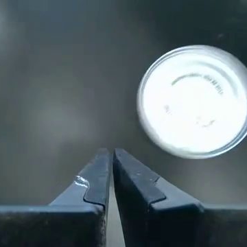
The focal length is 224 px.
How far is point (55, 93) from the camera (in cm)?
22.2
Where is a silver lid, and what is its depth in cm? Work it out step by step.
Location: (197, 102)
Edges: (197, 45), (197, 158)
Span in pixels = 158 − 45 = 113 px
Actual span ≈ 10.4 cm
Depth = focal length × actual span ÷ span in pixels = 224 × 10.4 ÷ 113 = 20.6 cm
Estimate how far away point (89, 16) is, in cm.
22.6
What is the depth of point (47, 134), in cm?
21.9
